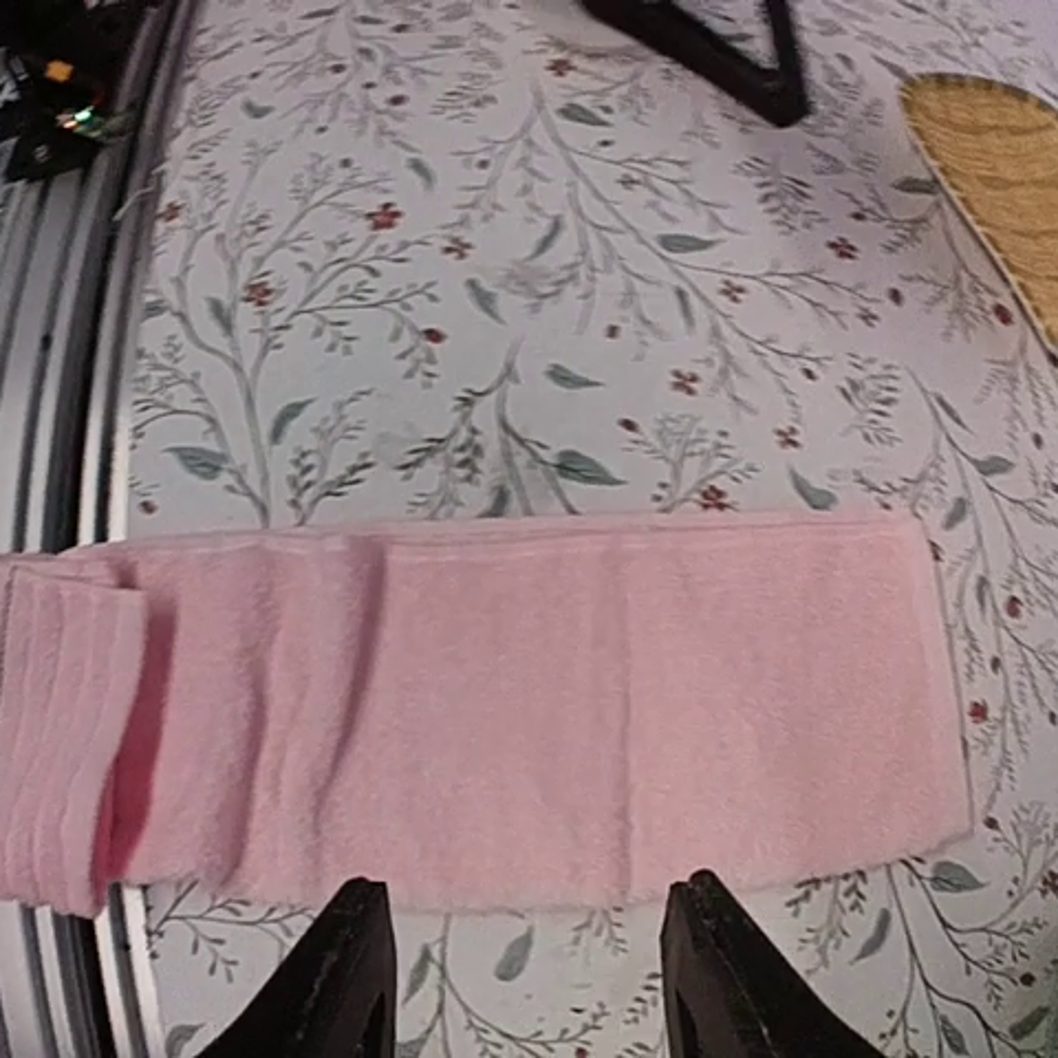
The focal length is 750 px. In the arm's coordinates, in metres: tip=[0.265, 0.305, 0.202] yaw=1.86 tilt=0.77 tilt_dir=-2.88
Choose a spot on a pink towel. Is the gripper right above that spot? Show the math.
Pink towel: at (563, 710)
Spot straight below the gripper: (518, 821)
Offset right in the image ≈ 0.018 m
Offset up in the image ≈ 0.044 m
Image right, in the arm's axes = (cos(yaw), sin(yaw)) = (cos(1.86), sin(1.86)) = (-0.285, 0.958)
Image up, in the arm's axes = (-sin(yaw), cos(yaw)) = (-0.958, -0.285)
Move = offset right × image right + offset up × image up = 0.018 × (-0.285, 0.958) + 0.044 × (-0.958, -0.285) = (-0.047, 0.005) m
Target = tip + move = (0.265, 0.305) + (-0.047, 0.005) = (0.218, 0.310) m
Distance to move = √((-0.047)² + 0.005²) = 0.047 m
Lined up (within 0.02 m)? 0.047 ≥ 0.02, so no
